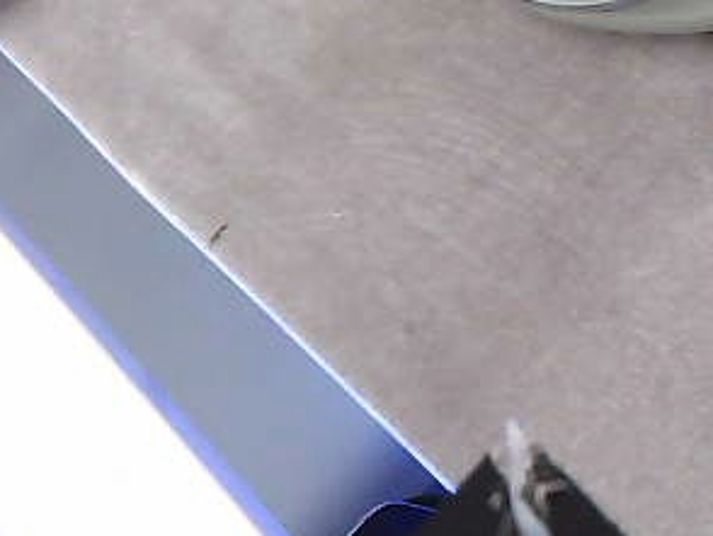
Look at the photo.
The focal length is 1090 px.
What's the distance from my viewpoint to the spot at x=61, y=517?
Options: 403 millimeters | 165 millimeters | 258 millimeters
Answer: 403 millimeters
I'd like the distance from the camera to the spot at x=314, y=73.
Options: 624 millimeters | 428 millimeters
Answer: 428 millimeters
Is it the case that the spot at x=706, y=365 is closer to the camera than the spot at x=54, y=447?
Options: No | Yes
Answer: Yes
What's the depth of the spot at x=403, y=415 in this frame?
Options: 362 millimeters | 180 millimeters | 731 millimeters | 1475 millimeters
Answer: 362 millimeters
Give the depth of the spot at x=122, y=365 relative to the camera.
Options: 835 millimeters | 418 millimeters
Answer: 418 millimeters
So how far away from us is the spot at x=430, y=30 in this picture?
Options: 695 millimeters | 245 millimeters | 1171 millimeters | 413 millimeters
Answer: 413 millimeters
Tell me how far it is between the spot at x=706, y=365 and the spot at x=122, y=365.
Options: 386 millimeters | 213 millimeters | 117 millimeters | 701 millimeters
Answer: 213 millimeters
